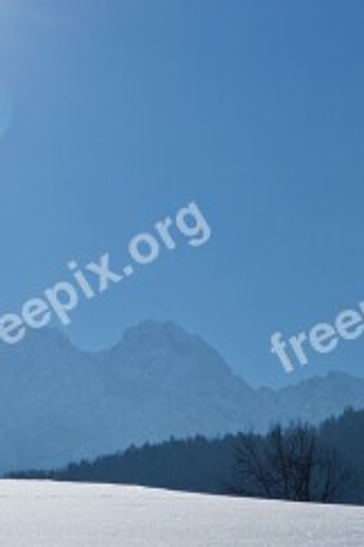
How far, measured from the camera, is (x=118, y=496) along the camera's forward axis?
741 inches

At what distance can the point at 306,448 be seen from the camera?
57.8 metres

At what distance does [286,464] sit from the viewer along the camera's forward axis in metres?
51.2

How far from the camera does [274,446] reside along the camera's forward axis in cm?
5456

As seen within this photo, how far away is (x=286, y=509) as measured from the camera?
14.9m

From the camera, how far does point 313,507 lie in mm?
15466

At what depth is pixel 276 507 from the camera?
15.6 m

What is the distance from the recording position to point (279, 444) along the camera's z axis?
5119 cm

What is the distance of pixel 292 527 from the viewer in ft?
38.2
